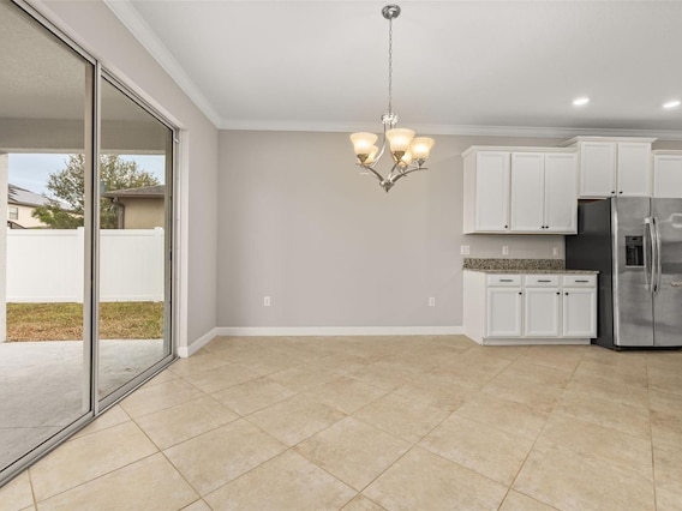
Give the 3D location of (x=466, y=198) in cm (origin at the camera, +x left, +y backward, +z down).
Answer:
(-167, -427, -76)

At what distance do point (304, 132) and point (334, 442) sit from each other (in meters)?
3.64

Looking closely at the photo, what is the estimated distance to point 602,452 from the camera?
176cm

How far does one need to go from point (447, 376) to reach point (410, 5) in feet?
9.55

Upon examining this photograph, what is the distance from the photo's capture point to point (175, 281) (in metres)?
3.30

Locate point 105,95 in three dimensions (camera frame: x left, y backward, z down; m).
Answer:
(1.68, -2.32, -1.14)

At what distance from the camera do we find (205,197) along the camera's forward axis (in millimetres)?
3791

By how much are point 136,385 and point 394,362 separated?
88.8 inches

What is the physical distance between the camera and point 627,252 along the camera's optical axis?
365 cm

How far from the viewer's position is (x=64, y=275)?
200 cm

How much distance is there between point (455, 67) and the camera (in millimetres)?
2941

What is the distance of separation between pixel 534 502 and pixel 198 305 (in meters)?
3.34

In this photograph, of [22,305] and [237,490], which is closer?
[237,490]

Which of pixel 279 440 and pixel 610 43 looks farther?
pixel 610 43

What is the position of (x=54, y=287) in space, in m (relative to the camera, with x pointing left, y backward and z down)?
(1.72, -1.96, 0.19)

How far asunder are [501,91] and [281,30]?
91.1 inches

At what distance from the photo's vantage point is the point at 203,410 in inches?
87.3

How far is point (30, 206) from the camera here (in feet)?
6.00

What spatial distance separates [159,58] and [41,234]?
1.72m

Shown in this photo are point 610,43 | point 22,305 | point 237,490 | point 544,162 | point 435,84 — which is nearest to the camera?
point 237,490

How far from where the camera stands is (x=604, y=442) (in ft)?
6.10

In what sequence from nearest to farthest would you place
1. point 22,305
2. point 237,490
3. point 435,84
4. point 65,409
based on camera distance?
point 237,490 → point 22,305 → point 65,409 → point 435,84

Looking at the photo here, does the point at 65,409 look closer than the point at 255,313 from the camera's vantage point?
Yes
